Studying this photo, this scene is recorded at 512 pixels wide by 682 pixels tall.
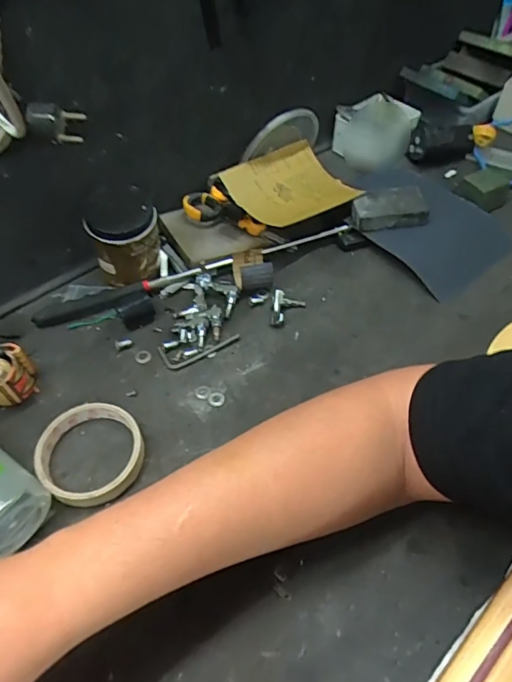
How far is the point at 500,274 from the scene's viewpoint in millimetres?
556

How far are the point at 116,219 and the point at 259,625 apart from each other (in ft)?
1.210

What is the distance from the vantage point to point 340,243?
1.882ft

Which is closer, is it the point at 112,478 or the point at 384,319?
the point at 112,478

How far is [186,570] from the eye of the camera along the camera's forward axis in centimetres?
28.8

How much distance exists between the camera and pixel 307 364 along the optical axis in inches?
18.95

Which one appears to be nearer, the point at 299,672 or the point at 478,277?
the point at 299,672

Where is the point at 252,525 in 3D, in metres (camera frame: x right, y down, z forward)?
(-0.002, 0.115, 0.305)

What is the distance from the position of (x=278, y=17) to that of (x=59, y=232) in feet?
1.046

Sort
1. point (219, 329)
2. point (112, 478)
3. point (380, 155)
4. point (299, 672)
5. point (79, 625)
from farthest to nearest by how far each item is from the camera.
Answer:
point (380, 155) > point (219, 329) > point (112, 478) > point (299, 672) > point (79, 625)

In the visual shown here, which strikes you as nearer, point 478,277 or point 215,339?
point 215,339

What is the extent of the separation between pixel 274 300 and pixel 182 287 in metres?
0.106

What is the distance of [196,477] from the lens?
0.310m

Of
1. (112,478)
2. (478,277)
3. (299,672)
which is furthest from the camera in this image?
(478,277)

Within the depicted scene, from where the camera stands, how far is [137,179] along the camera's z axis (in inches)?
20.65

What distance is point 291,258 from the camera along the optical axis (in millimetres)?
564

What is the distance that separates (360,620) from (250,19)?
59.6 centimetres

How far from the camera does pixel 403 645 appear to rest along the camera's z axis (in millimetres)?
339

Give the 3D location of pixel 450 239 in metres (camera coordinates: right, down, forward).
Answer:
(0.225, -0.117, 0.561)

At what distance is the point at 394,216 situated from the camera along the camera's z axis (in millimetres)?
557

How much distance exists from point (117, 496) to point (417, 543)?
24.1 cm

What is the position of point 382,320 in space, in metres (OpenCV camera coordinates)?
(0.135, -0.022, 0.517)

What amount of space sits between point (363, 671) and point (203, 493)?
0.557 feet
